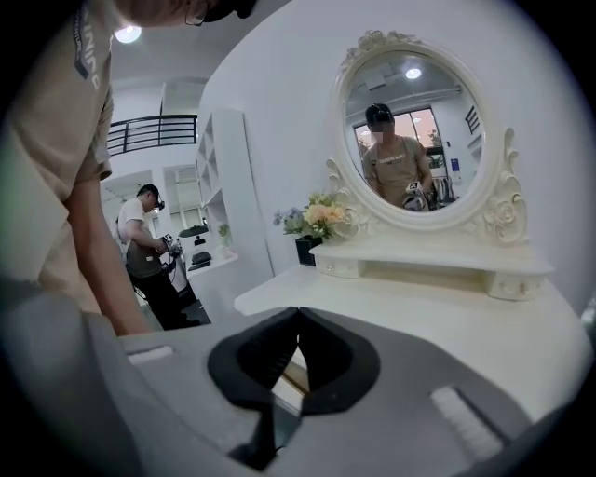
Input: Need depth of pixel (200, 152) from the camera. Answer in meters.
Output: ~1.255 m.
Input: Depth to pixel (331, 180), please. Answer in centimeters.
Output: ~52.1 cm.
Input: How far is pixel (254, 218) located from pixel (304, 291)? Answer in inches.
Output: ~30.1 in.
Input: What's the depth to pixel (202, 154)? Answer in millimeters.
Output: ~1261 mm.
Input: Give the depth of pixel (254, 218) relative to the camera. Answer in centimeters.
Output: ~104.6 cm.
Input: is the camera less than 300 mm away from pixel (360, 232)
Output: No.
